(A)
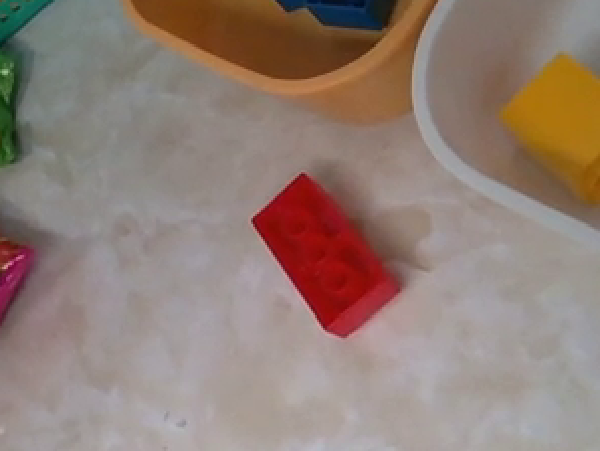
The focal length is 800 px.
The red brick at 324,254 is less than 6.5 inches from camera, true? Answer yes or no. No.
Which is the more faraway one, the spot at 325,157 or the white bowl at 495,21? spot at 325,157
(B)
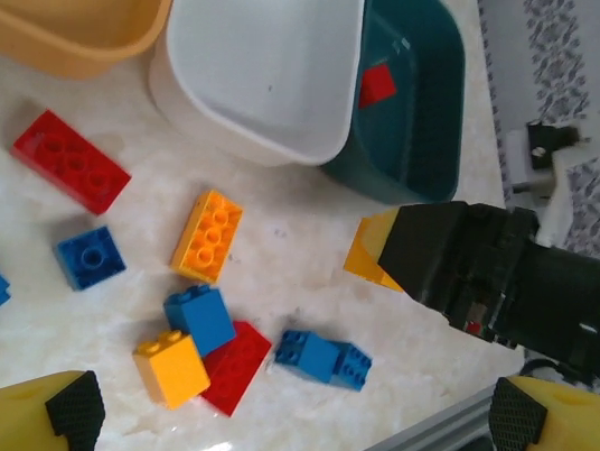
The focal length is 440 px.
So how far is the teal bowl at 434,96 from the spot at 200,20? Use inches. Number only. 11.4
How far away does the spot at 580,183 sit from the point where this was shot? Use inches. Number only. 26.4
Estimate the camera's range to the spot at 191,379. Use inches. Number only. 11.4
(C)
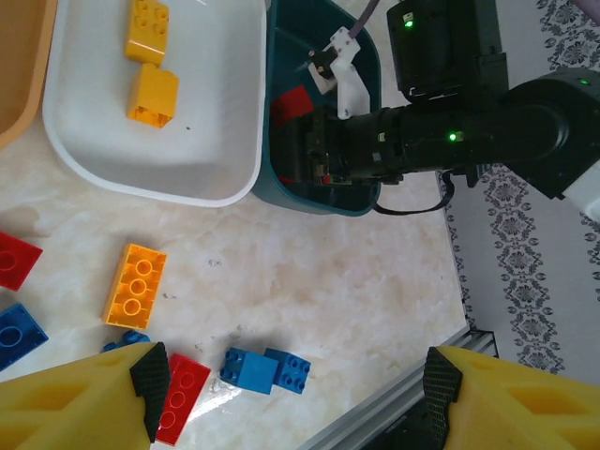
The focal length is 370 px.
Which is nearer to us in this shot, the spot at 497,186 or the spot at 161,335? spot at 161,335
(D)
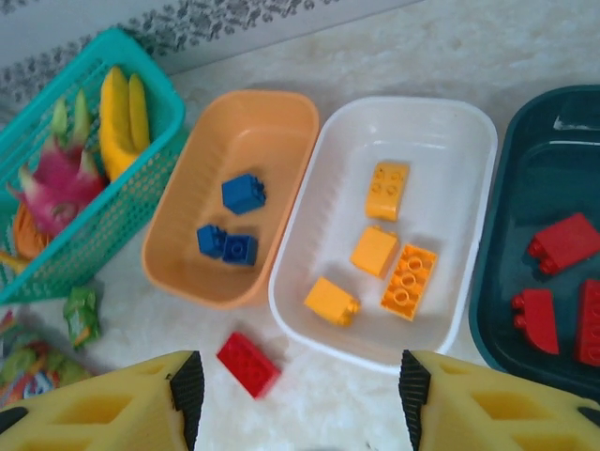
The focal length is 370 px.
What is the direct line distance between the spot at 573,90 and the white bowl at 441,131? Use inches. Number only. 4.3
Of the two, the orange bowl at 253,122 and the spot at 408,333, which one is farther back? orange bowl at 253,122
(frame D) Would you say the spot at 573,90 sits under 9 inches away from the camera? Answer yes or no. No.
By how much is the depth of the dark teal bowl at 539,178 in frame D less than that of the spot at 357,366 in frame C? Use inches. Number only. 4.7
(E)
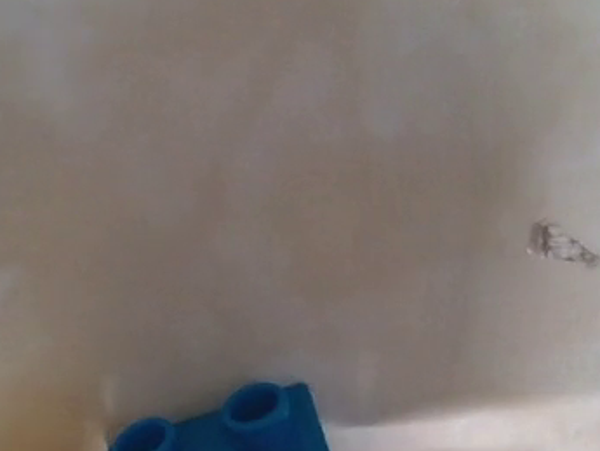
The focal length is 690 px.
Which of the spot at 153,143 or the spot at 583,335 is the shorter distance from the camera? spot at 153,143
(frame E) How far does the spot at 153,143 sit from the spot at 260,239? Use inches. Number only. 0.7
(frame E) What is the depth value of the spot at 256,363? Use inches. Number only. 3.9
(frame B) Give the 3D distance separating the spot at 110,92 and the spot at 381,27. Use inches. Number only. 13.3
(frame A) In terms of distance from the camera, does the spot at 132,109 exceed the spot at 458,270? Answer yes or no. Yes.
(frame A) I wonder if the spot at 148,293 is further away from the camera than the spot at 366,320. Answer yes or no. Yes.
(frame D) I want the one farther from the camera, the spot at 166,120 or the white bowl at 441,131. spot at 166,120
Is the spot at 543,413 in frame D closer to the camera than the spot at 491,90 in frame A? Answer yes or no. Yes.
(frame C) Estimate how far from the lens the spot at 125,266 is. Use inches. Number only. 11.3
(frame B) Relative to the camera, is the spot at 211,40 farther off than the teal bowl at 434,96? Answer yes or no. No.
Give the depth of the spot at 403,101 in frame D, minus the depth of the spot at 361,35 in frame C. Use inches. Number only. -3.8
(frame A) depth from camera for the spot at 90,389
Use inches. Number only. 15.4
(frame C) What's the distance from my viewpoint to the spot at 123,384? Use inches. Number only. 2.8
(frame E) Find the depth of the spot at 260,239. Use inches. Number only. 3.6
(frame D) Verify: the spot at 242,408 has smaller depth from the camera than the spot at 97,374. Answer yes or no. Yes.
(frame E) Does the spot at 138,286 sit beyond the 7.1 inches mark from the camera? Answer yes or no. No.
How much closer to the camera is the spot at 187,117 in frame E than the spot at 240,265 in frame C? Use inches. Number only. 11.6
